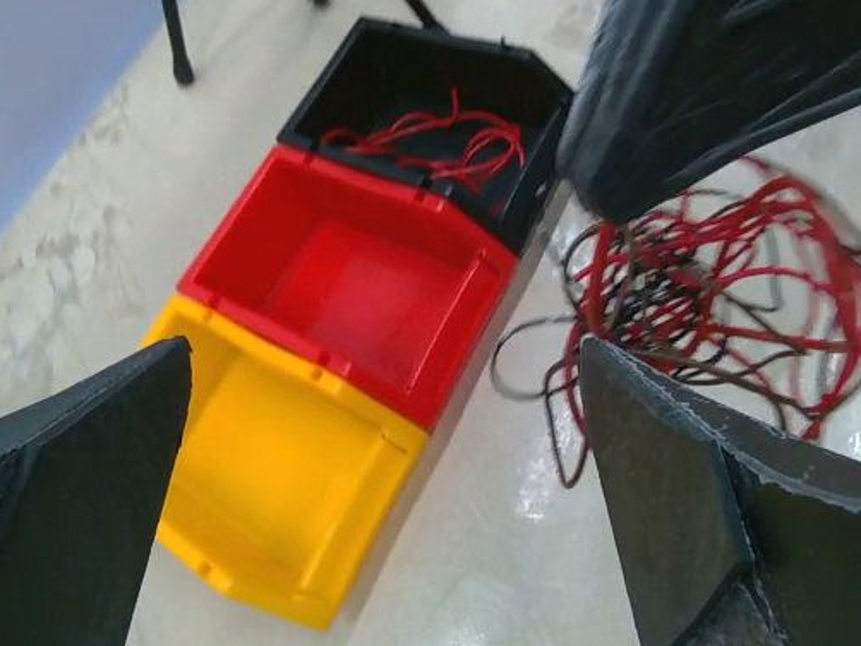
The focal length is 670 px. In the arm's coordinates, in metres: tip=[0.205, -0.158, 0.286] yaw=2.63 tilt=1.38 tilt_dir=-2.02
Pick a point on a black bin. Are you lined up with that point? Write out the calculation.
Black bin: pixel (391, 69)
Spot straight below the gripper: (549, 524)
Gap right in the image ~ -0.082 m
Gap up in the image ~ 0.327 m
Image right, in the arm's axes = (cos(yaw), sin(yaw)) = (cos(2.63), sin(2.63)) = (-0.872, 0.490)
Image up, in the arm's axes = (-sin(yaw), cos(yaw)) = (-0.490, -0.872)
Move = gap right * image right + gap up * image up = -0.082 * (-0.872, 0.490) + 0.327 * (-0.490, -0.872) = (-0.089, -0.325) m
Target = tip + move = (0.205, -0.158) + (-0.089, -0.325) = (0.116, -0.483) m
Distance to move = sqrt((-0.089)**2 + (-0.325)**2) = 0.337 m
Lined up (within 0.02 m)? 0.337 >= 0.02, so no
